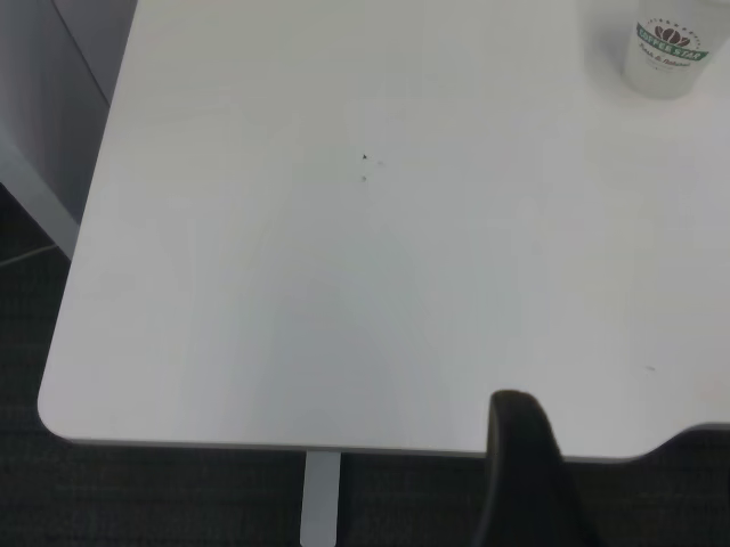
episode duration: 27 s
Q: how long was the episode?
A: 27 s
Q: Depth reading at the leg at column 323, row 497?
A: 1349 mm
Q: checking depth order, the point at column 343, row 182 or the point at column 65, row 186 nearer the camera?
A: The point at column 343, row 182
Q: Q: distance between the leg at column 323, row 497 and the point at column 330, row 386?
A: 942 mm
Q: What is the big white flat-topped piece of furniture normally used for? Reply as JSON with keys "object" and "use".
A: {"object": "table", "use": "holding items or working on"}
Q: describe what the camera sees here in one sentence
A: A mostly empty white tabletop seen from above, with a paper coffee cup near one corner of the view, dark flooring around it and black gripper parts at the lower edge.
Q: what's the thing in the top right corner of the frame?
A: a paper coffee cup
